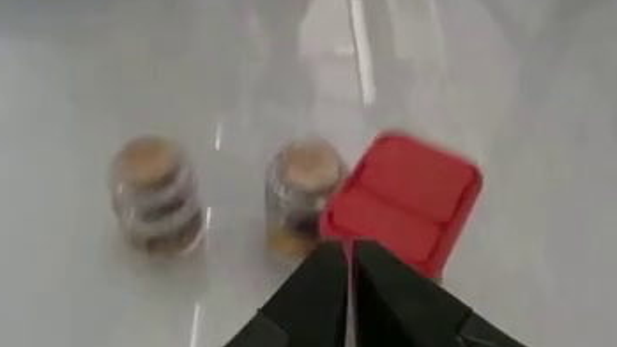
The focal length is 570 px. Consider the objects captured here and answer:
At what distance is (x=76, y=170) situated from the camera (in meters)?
0.316

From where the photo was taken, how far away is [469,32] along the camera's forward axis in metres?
0.428

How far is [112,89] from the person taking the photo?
363mm

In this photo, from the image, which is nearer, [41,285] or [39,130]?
[41,285]

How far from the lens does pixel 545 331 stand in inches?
10.47

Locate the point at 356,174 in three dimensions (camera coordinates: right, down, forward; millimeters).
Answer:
(18, 0, 213)

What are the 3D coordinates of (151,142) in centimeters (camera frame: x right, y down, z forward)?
(-7.0, -1.4, 25.2)

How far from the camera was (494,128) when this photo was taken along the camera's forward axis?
353 millimetres

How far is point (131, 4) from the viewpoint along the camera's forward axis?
42.5 centimetres

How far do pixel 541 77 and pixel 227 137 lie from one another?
222 mm

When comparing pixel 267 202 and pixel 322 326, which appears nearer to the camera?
pixel 322 326

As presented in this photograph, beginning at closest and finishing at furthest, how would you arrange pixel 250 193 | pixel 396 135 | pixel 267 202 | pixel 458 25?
pixel 396 135
pixel 267 202
pixel 250 193
pixel 458 25

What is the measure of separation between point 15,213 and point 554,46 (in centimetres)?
37.5

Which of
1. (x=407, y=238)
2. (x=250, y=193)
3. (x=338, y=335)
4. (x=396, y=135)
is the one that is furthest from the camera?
(x=250, y=193)

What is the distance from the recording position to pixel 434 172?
0.217m

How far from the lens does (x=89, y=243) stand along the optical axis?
0.285 meters

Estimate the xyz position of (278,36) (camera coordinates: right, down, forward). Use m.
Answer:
(-0.022, -0.099, 0.411)

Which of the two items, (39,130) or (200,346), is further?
(39,130)

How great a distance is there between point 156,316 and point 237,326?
0.124 ft

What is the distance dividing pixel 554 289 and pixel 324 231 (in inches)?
5.62

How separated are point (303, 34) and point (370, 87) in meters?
0.073

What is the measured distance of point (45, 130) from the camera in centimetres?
33.5

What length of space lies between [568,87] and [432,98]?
0.100m
